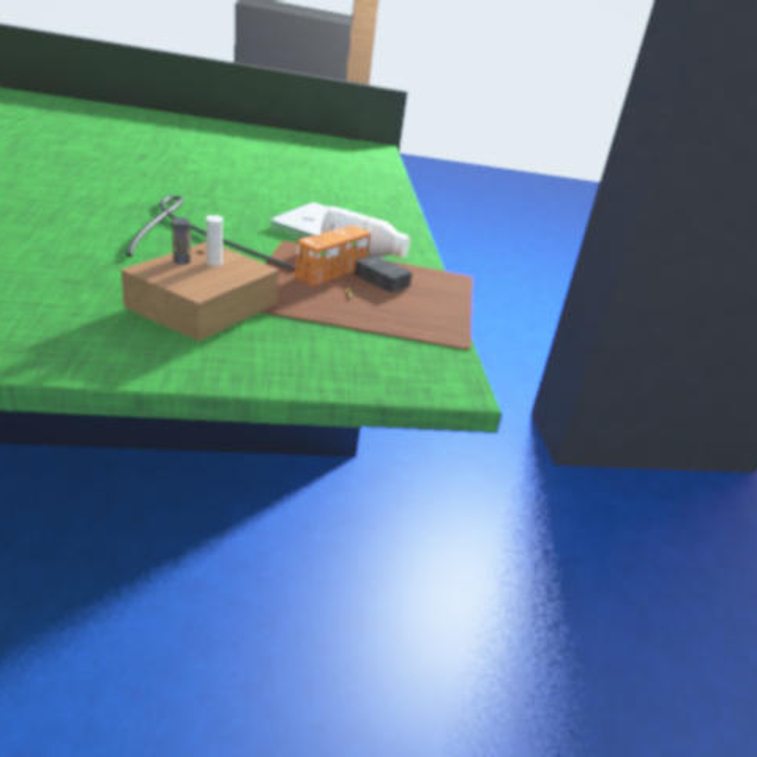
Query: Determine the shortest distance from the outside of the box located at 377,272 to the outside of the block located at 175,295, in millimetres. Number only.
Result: 135
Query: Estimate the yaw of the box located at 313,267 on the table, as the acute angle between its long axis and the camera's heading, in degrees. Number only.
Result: 33
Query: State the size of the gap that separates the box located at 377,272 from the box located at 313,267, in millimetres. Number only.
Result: 7
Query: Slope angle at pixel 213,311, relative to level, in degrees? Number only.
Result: 90
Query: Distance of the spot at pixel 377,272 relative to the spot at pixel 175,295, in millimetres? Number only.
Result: 262
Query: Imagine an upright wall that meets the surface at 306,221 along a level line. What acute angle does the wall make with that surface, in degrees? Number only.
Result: 90
